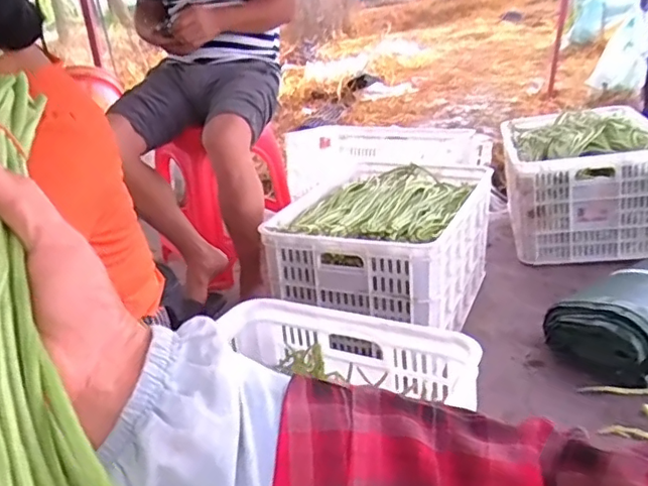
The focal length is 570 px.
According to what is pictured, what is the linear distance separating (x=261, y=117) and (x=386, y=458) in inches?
50.69

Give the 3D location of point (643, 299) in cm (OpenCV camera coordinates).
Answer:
(67.1, 12.0, 122.5)

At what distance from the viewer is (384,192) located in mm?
1504

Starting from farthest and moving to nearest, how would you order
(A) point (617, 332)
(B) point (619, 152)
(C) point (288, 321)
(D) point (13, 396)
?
(B) point (619, 152)
(A) point (617, 332)
(C) point (288, 321)
(D) point (13, 396)

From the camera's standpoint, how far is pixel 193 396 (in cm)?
24.8

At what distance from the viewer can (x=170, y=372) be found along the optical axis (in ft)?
0.841

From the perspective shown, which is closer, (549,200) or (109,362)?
(109,362)

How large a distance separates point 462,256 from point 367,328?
19.76 inches

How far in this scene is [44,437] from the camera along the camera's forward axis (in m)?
0.223

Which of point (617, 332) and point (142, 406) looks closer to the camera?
point (142, 406)

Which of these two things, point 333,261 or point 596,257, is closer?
point 333,261

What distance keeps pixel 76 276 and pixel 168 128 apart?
132.3cm

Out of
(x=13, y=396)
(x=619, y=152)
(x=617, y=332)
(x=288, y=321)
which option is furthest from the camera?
(x=619, y=152)

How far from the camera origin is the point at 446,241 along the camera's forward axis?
3.919 feet

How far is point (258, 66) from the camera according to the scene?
156.0 cm

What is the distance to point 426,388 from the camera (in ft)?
2.907

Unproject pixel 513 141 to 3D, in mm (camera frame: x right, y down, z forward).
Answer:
(621, -333, 1899)

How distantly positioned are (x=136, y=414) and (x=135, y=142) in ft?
4.350

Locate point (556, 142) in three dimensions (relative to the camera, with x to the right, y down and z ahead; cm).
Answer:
(69.4, -29.9, 173.1)

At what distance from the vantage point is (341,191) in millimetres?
1465

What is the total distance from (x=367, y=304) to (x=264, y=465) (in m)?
0.990

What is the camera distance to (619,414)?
3.582ft

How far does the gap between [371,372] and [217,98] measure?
927 millimetres
